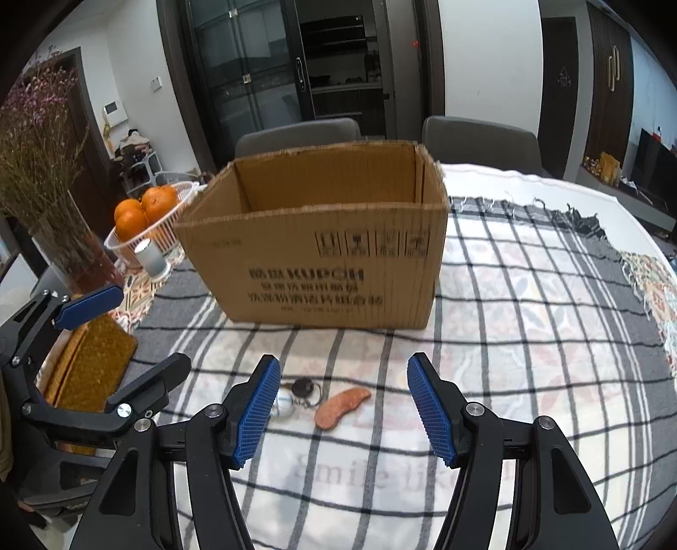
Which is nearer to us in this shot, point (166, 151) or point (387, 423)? point (387, 423)
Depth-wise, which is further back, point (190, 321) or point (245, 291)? point (190, 321)
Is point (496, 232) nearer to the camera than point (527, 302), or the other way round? point (527, 302)
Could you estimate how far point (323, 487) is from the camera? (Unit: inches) 6.8 inches
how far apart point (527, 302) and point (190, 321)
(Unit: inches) 17.4 inches
